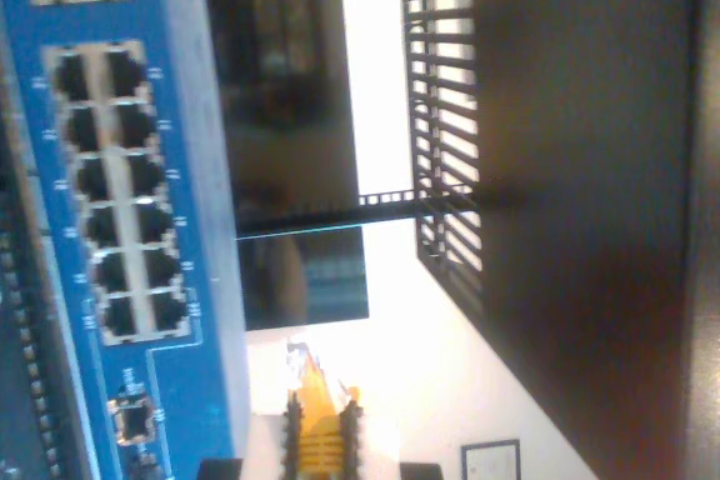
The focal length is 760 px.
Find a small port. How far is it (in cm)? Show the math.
Pixel: (126, 71)
Edges: (122, 50), (131, 96)
Apparent span = sqrt((131 - 122)^2 + (96 - 50)^2) = 47 px
Real span ≈ 1.2 cm
Depth = focal length * real span / apparent span = 760 * 1.2 / 47 = 19.4 cm
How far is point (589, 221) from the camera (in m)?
0.314
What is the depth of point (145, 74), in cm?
21.2
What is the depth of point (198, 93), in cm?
26.7
